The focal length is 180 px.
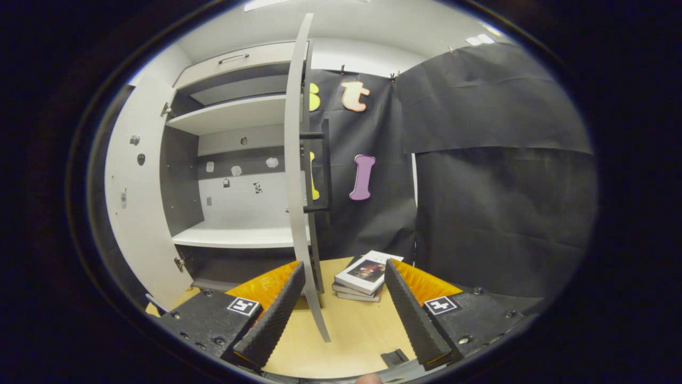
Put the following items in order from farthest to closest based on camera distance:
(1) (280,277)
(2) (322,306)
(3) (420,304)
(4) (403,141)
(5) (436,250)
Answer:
(4) (403,141) > (5) (436,250) > (2) (322,306) > (1) (280,277) > (3) (420,304)

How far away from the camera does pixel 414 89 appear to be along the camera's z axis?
78.8 cm

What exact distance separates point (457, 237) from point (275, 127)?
1.007m

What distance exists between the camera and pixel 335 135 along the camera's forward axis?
94.5cm

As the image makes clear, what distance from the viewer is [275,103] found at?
1.303 ft

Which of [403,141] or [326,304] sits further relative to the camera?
[403,141]

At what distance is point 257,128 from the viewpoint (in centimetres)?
57.5

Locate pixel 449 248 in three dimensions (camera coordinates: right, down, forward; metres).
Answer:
(0.569, 0.316, 0.721)

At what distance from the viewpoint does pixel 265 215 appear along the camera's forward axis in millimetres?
634

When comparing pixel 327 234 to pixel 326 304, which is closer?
pixel 326 304

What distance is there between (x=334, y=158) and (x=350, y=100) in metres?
0.463

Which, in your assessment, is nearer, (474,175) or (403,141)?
(474,175)

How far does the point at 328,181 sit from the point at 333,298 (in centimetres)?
62.7

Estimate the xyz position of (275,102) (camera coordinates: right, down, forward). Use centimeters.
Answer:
(-18.8, -30.1, 38.7)

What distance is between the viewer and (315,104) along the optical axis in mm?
882

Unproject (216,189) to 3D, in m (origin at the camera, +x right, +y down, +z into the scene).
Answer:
(-0.530, -0.032, 0.574)

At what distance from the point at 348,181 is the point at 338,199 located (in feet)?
0.436

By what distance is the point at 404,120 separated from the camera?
945mm

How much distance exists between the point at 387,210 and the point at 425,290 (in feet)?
3.273

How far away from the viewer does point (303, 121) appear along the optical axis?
0.381 meters

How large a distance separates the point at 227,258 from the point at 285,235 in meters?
0.374

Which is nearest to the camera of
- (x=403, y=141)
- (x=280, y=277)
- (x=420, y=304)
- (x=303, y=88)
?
(x=420, y=304)

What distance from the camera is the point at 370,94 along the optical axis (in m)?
0.958
